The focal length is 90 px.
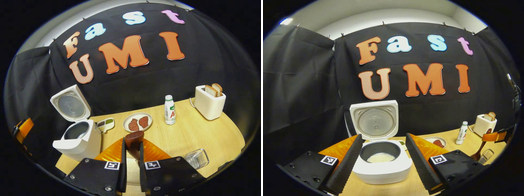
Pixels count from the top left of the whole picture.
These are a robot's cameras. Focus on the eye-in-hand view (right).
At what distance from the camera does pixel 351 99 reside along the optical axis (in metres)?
0.929

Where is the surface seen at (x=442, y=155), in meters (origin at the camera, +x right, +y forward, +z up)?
(0.053, 0.067, -0.065)

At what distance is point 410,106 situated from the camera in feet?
2.601

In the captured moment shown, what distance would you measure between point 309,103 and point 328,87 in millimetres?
311

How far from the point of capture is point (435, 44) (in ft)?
2.240

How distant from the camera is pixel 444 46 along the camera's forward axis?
66.9cm

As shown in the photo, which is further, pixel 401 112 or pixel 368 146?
pixel 401 112

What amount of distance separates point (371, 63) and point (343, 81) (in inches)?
15.55

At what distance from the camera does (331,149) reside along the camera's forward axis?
0.076 meters

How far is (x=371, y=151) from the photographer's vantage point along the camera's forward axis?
45.6cm

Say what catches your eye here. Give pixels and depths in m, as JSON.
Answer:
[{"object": "rice cooker", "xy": [382, 163], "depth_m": 0.277}]

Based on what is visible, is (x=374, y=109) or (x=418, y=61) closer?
(x=374, y=109)

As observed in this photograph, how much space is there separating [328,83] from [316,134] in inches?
22.61

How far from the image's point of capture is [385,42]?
2.501 feet

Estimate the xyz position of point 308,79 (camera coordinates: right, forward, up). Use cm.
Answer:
(-67.0, 49.4, 17.2)

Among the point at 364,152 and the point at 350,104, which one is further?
the point at 350,104

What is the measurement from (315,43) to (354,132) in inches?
49.30

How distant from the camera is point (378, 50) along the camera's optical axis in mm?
784
